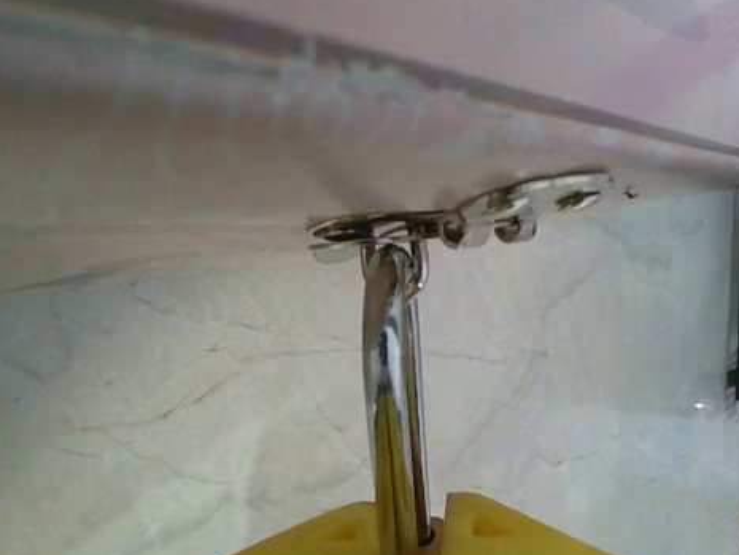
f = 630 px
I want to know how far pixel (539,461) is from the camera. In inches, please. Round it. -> Maybe 11 in.
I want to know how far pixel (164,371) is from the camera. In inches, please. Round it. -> Maybe 6 in.
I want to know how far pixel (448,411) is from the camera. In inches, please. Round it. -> Maybe 9 in.
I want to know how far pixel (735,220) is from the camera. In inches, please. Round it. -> Maybe 23 in.
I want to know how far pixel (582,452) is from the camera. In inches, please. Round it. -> Maybe 12 in.
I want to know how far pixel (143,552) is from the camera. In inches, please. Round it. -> Maybe 5 in.
